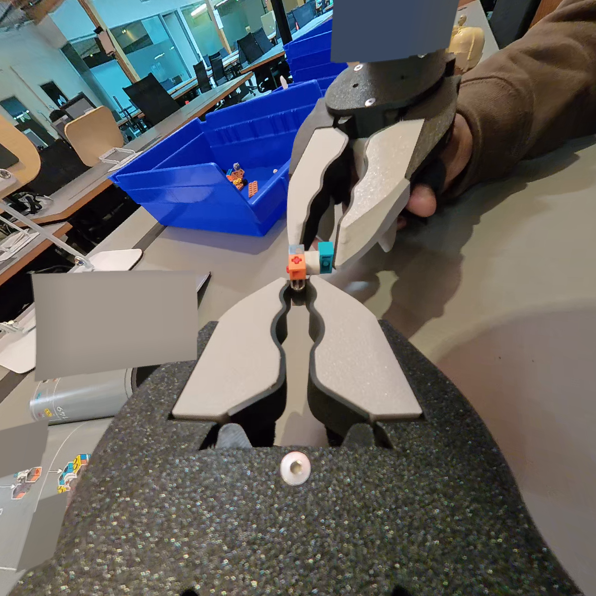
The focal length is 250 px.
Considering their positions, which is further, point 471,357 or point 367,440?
point 471,357

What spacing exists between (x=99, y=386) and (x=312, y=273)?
0.201m

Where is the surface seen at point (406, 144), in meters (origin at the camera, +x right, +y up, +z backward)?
(0.057, 0.082, -0.133)

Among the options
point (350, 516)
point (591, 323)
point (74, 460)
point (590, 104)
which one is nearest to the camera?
point (350, 516)

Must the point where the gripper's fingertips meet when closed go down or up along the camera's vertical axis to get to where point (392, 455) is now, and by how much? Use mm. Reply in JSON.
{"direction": "down", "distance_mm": 42}

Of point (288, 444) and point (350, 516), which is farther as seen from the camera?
point (288, 444)

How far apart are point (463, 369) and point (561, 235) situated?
135mm

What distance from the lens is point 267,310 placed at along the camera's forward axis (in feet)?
0.331

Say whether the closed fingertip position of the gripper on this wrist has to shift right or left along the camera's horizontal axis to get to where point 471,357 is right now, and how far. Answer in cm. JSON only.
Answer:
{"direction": "right", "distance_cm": 10.8}

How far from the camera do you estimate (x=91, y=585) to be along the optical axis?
37 millimetres

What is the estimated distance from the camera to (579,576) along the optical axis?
0.311 feet

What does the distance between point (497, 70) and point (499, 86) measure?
2.0cm

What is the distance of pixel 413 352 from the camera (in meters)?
0.081

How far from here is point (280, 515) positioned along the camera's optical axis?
4.4 centimetres

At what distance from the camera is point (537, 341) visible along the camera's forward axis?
14.8cm

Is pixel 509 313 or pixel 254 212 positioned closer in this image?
pixel 509 313

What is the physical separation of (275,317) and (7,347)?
494 millimetres

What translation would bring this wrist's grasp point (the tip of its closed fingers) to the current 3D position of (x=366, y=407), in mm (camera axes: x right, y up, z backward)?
(19, -38, 79)

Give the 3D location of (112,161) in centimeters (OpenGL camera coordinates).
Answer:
(-116.2, 85.2, -156.4)

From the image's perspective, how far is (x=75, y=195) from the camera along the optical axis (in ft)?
4.829

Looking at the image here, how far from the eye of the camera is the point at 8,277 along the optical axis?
3.748ft

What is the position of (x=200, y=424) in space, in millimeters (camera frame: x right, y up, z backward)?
(-24, -31, -62)

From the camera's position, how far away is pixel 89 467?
0.053 metres

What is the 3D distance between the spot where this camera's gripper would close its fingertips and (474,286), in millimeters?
136

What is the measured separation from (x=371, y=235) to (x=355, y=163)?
0.250 feet

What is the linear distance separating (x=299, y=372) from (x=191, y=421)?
0.130 metres

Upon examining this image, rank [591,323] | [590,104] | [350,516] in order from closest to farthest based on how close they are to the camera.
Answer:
1. [350,516]
2. [591,323]
3. [590,104]
